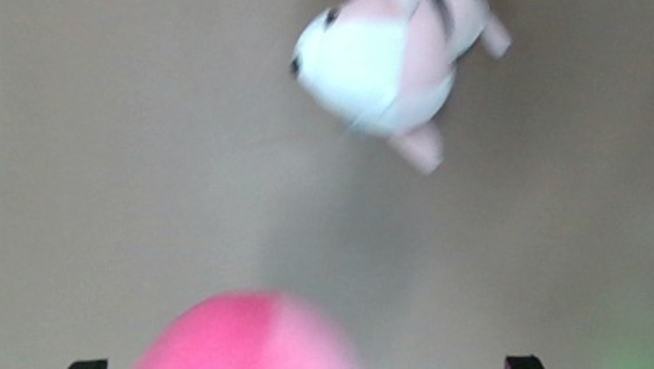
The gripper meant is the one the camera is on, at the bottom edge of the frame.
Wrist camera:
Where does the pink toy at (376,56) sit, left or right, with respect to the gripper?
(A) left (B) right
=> B
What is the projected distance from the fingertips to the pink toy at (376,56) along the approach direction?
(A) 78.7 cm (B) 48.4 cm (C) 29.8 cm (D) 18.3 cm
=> C
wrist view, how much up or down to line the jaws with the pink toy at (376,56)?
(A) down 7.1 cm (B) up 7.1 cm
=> B
